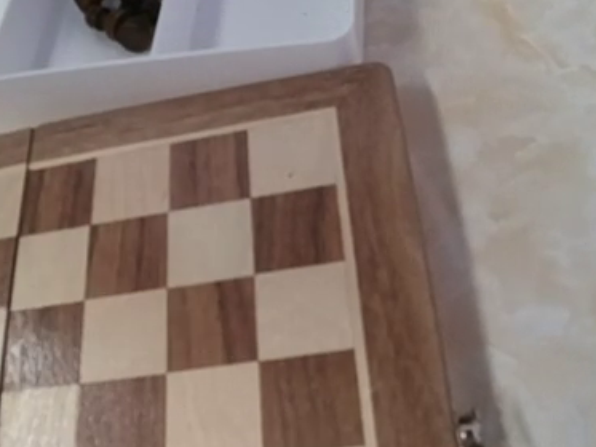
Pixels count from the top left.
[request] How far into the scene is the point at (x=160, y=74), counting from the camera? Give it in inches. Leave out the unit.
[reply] 12.4
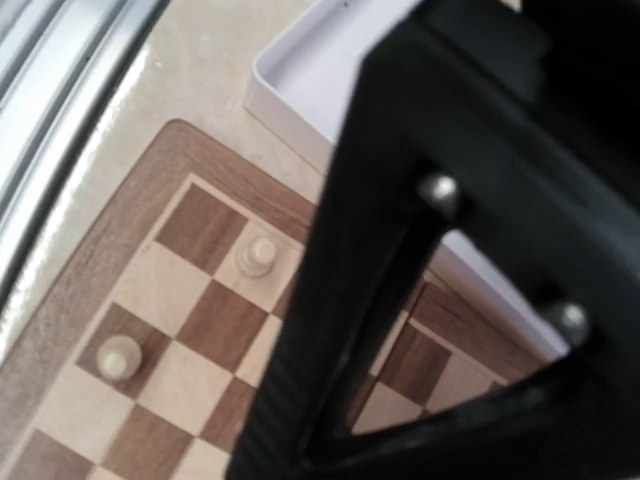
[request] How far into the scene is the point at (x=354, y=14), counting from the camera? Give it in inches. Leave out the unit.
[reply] 11.2
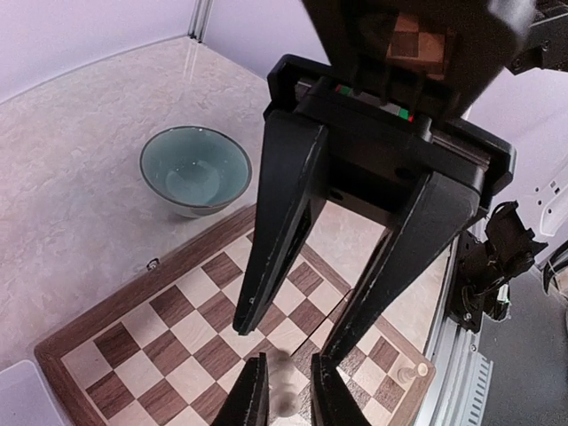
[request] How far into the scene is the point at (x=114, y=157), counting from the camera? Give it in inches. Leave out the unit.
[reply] 14.2
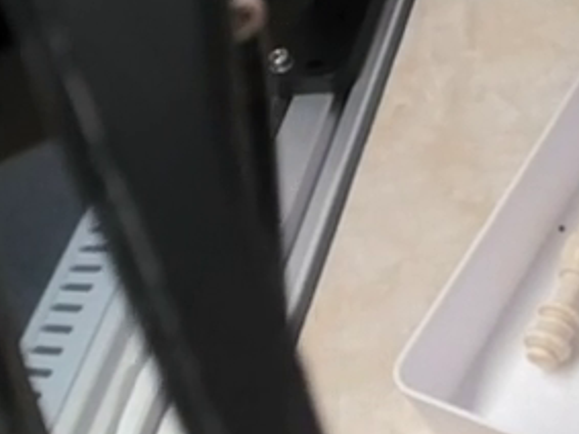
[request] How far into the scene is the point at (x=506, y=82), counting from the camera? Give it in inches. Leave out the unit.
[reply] 17.4
